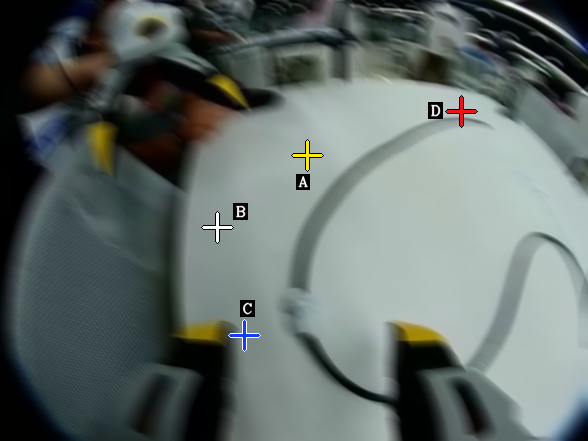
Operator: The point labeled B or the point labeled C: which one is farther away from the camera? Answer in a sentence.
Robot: It would be the point labeled B.
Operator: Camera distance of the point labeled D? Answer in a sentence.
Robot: The camera is 36.3 cm from the point labeled D.
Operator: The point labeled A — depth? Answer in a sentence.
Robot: The point labeled A sits about 26.7 cm away.
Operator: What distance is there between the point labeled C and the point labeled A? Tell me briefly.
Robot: Roughly 22.6 cm in a straight line.
